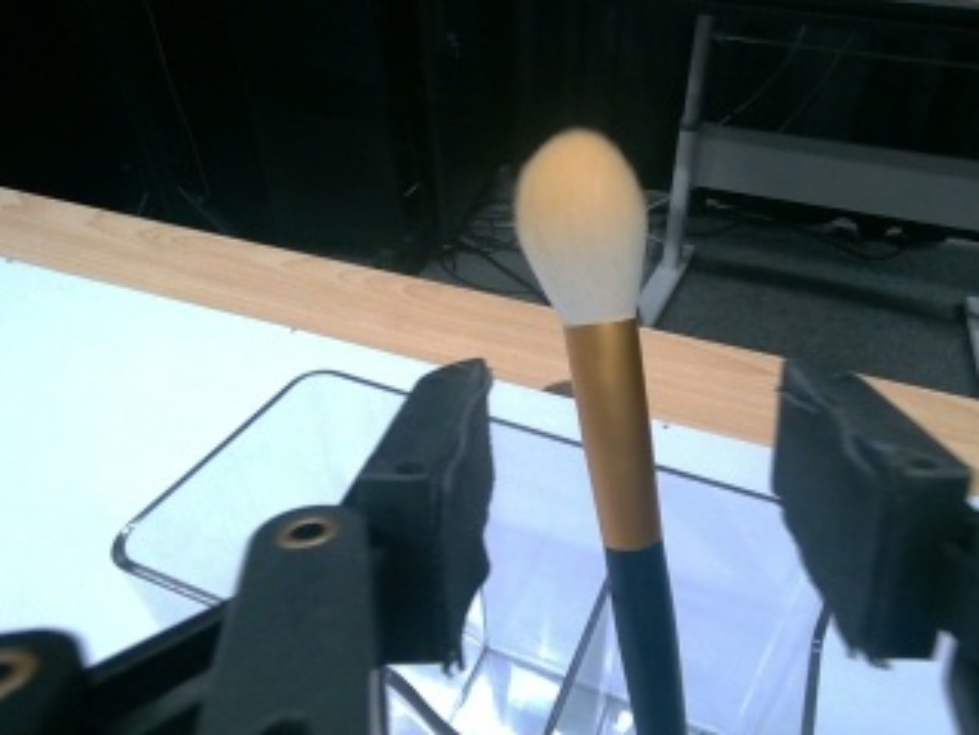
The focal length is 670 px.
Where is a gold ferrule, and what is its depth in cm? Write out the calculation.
Pixel: (604, 344)
Opposite edges: (600, 326), (630, 551)
Span in the image = √((630 - 600)² + (551 - 326)²) = 227 px
True span ≈ 4.5 cm
Distance from the camera = focal length · true span / span in the image = 670 · 4.5 / 227 = 13.3 cm
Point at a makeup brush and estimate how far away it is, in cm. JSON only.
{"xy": [579, 203], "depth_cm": 12.0}
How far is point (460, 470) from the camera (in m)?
0.08
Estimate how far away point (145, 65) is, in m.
1.20
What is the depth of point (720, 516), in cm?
14.0
